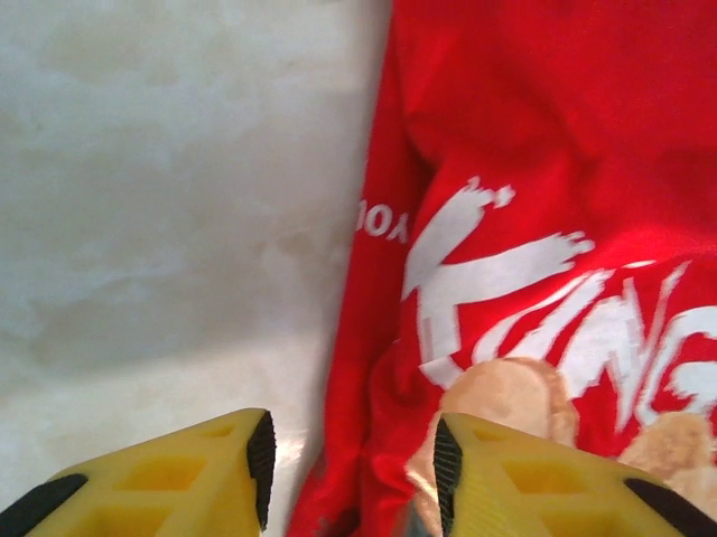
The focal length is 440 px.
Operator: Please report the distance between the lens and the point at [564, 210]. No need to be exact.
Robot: Approximately 11cm.
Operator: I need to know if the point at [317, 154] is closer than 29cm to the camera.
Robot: Yes.
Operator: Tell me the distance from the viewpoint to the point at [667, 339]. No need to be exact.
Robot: Approximately 15cm.
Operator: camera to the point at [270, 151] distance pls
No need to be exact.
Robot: Approximately 13cm.
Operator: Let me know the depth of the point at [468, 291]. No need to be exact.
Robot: Approximately 12cm.
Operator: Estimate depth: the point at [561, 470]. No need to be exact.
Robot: Approximately 7cm.
